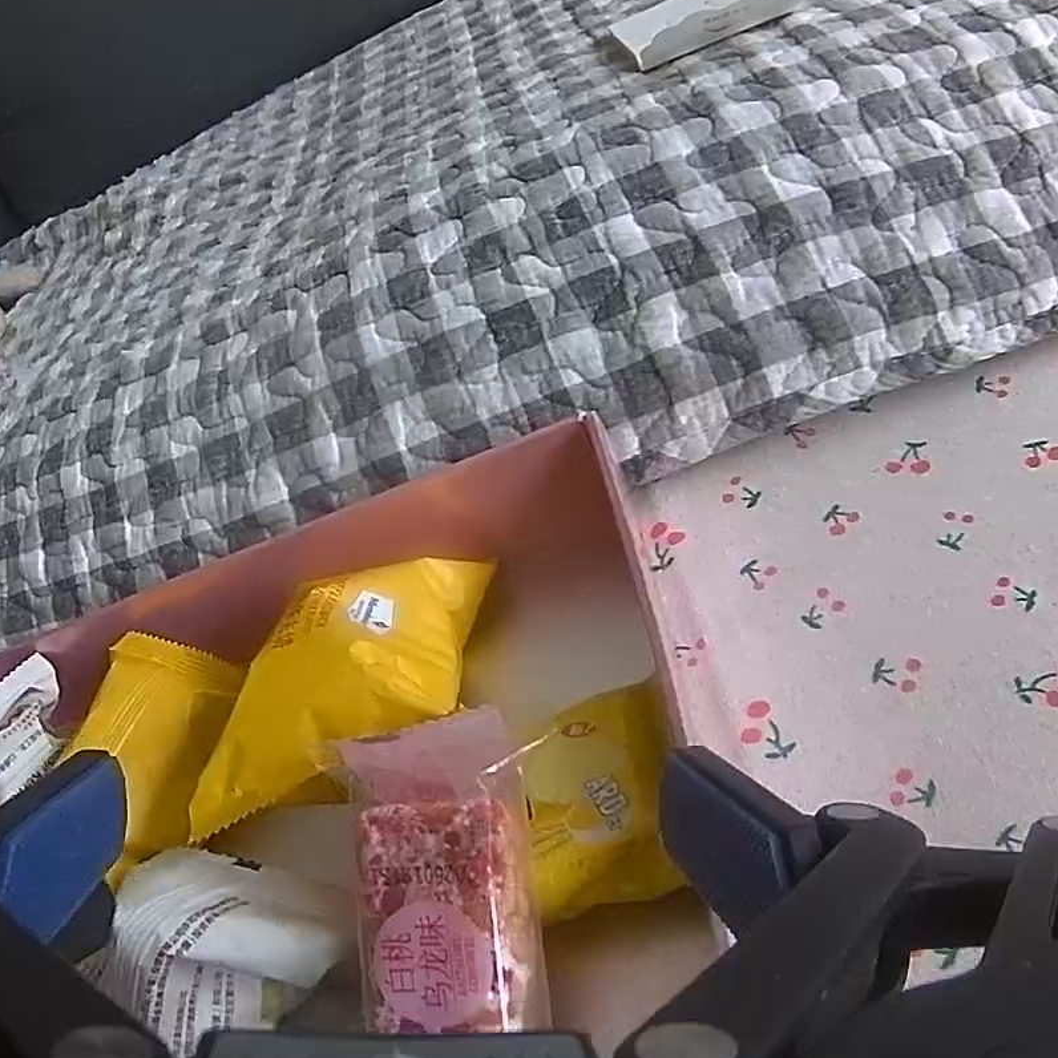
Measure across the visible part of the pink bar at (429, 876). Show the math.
True size ≈ 3.7 cm
Edge pixels: (357, 884), (531, 867)
Size in the image = √((531 − 357)² + (884 − 867)²) = 175 px
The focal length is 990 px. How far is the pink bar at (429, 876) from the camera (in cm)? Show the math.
Distance from the camera = focal length × true size / size in the image = 990 × 3.7 / 175 = 20.9 cm
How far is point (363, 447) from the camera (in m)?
0.35
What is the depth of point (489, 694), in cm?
28.8
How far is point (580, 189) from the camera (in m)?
0.33
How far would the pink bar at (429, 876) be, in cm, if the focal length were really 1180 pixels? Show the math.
Distance from the camera = focal length × true size / size in the image = 1180 × 3.7 / 175 = 24.9 cm
